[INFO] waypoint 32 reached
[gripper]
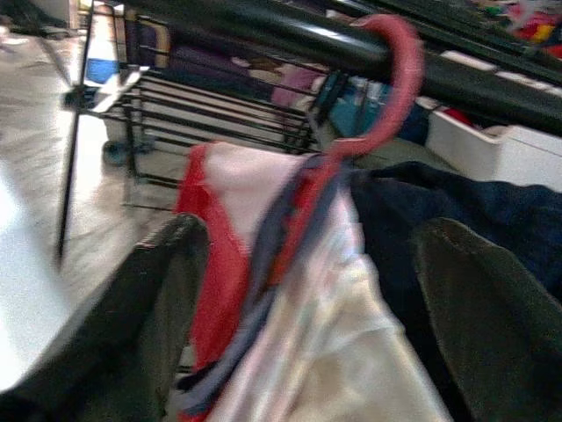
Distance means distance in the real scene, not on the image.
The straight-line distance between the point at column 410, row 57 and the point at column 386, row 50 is 1 cm.
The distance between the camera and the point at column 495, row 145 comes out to 79 cm.
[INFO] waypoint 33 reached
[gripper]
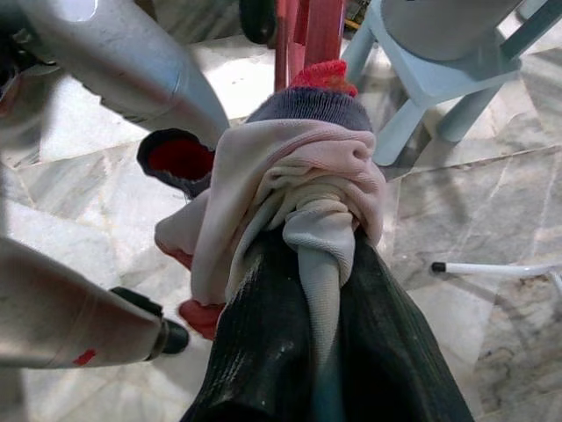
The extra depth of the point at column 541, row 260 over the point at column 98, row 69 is 66 cm.
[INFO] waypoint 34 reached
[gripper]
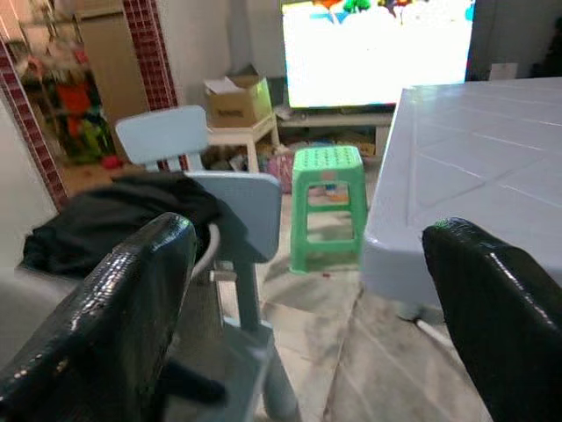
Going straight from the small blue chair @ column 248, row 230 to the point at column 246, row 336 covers 26 cm.
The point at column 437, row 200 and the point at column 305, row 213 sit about 101 cm from each other.
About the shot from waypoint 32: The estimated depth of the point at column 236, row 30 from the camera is 14 cm.
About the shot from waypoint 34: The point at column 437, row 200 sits 30 cm from the camera.
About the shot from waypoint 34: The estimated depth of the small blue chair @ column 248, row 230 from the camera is 69 cm.
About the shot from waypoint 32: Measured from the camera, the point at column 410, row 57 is 14 cm away.
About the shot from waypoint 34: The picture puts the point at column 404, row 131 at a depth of 51 cm.
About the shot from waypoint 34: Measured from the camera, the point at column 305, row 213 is 131 cm away.
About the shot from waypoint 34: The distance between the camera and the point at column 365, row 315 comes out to 118 cm.
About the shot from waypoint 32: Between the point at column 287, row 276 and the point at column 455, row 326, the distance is 9 cm.
